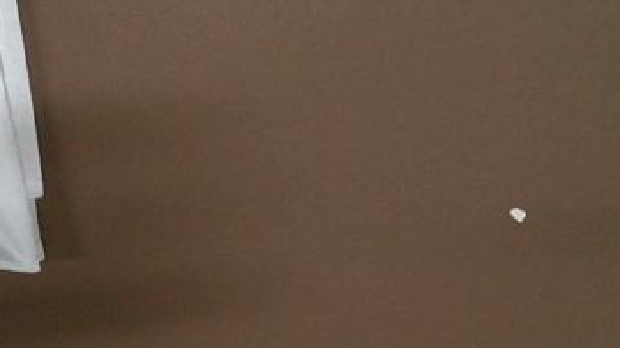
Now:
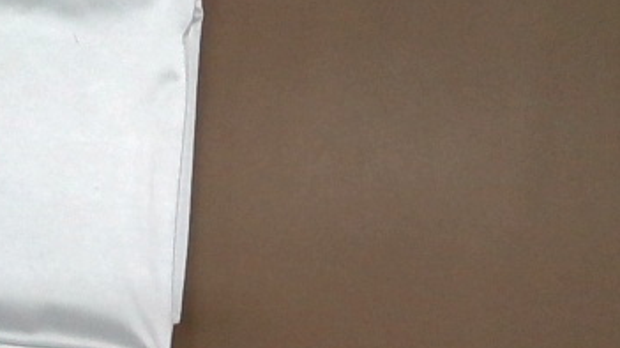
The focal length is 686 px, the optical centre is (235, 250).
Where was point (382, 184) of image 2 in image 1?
out of view
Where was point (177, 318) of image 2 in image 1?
[38, 190]
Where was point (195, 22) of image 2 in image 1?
out of view
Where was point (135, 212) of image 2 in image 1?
out of view
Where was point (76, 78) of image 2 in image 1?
out of view
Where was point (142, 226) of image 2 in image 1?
out of view
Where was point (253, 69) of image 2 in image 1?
out of view
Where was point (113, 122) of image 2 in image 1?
out of view
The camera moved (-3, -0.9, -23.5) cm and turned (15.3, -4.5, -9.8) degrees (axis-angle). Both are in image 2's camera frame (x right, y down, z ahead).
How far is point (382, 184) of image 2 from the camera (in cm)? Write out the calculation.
In image 1: out of view, so can't triangulate
Estimated depth ≈ 61.4 cm
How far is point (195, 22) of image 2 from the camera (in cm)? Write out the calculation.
In image 1: out of view, so can't triangulate
Estimated depth ≈ 60.3 cm
